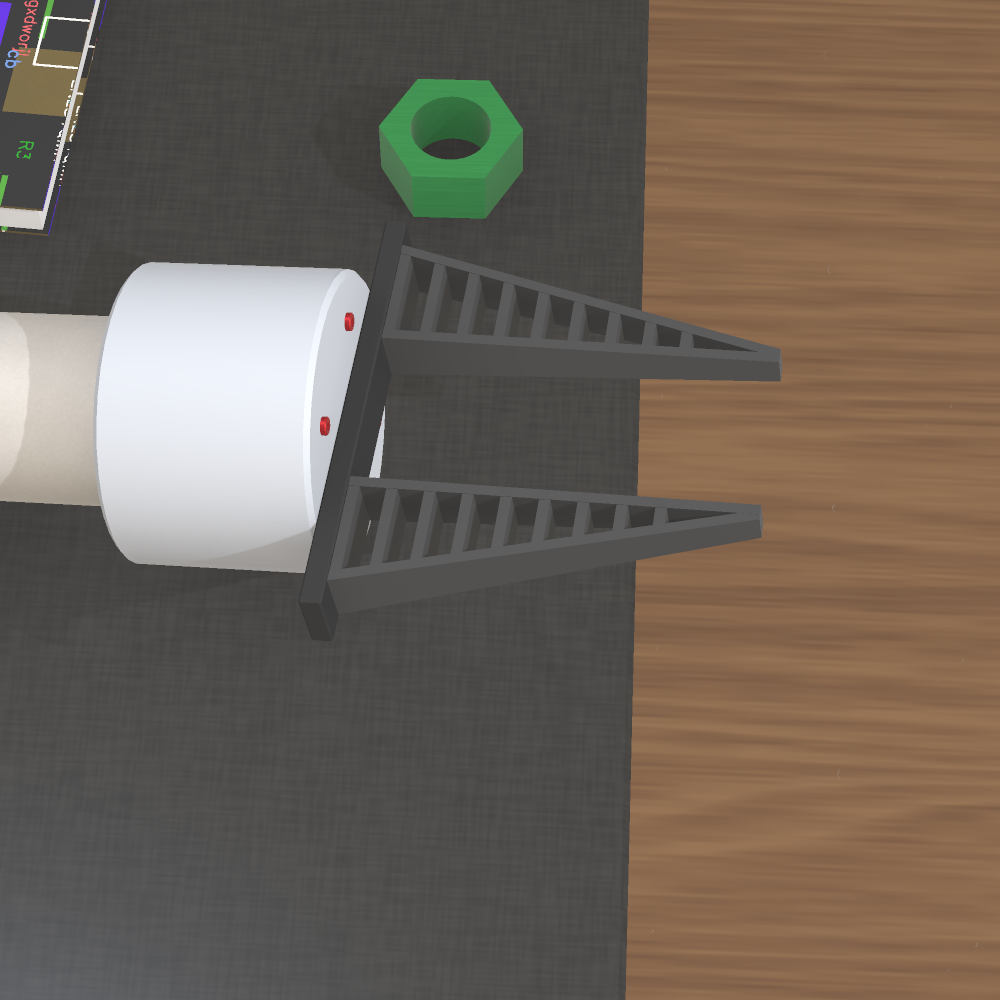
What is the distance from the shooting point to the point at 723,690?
1.525 meters

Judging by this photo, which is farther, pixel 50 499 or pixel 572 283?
pixel 572 283

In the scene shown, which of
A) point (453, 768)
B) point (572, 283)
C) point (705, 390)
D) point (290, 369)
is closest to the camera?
point (290, 369)

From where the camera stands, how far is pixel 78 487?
743 mm

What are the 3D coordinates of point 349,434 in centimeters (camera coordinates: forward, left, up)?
(73.0, 3.9, 1.7)

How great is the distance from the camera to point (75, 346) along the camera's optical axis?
73.8cm

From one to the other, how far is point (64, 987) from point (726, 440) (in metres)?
0.920

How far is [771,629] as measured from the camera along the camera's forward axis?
154.5 centimetres

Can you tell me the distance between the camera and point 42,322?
748 millimetres

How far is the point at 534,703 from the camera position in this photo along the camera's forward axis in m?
0.782

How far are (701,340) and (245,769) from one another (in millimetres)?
172

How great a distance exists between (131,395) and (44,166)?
0.176 meters

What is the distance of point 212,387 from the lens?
2.329 feet

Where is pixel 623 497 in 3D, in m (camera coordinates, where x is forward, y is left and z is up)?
(0.711, -0.031, 0.001)

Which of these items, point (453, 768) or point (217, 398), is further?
point (453, 768)

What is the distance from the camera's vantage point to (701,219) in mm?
1694

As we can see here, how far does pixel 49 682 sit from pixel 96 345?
0.105 m
